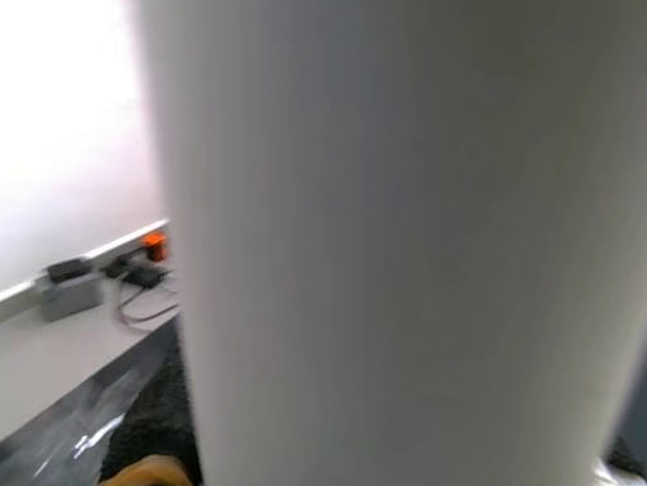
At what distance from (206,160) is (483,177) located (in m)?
0.024

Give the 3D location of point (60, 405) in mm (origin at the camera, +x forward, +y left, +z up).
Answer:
(267, 141, -87)

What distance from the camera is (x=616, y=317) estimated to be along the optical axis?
0.051 metres

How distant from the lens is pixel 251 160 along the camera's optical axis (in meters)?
0.045

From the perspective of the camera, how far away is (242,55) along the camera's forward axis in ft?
0.139

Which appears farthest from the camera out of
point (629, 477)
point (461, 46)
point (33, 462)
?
point (33, 462)

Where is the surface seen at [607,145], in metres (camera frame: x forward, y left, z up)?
(0.043, -0.023, 0.008)

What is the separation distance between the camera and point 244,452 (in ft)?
0.193

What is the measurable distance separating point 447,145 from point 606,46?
1.4 centimetres

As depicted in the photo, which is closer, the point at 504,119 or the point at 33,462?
the point at 504,119

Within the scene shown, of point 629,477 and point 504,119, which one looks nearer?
point 504,119

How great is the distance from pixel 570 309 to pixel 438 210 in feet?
0.054

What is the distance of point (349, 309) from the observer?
0.047m

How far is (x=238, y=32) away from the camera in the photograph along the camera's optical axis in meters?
0.042

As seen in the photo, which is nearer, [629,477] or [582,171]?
[582,171]

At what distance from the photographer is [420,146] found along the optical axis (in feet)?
0.138

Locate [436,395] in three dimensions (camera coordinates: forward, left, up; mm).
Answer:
(50, -11, -15)

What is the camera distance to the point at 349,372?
49 millimetres

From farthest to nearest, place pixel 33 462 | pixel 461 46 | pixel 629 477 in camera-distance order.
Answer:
1. pixel 33 462
2. pixel 629 477
3. pixel 461 46

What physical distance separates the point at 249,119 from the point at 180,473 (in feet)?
0.149

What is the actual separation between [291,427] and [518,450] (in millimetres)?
25

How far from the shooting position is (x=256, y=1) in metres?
0.041
